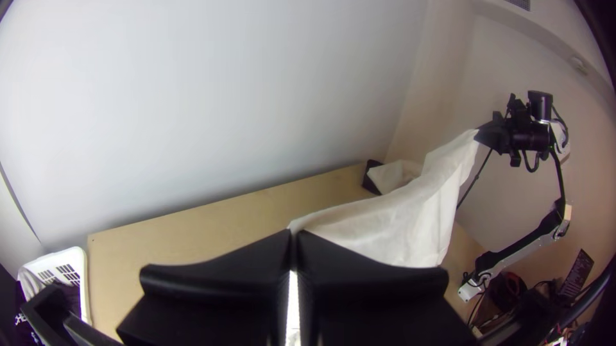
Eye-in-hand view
[request] What's the range from the camera to the point at (295, 72)? Report lengths in inches. Just the number.
[reply] 26.2
[request] what is distance of the point at (188, 97) to the camera
Report lengths in inches. Just the number.
[reply] 21.0
[request] Looking at this photo, what's the depth of the point at (113, 211)? Report lengths in inches. Just the number.
[reply] 22.1
[request] Find the real distance, not the image one, between the point at (113, 211) and the point at (304, 194). Report lengths in inches. Just the number.
[reply] 26.4
[request] From the camera, how far is the point at (304, 194)? Report lengths in inches. Just the number.
[reply] 29.0
[request] If I drew a straight line from the point at (145, 189) to the point at (188, 97), how long would it be? Report lengths in inches. Just the number.
[reply] 13.0
[request] What's the depth to the point at (430, 80)? Report lengths in inches. Just the number.
[reply] 44.1
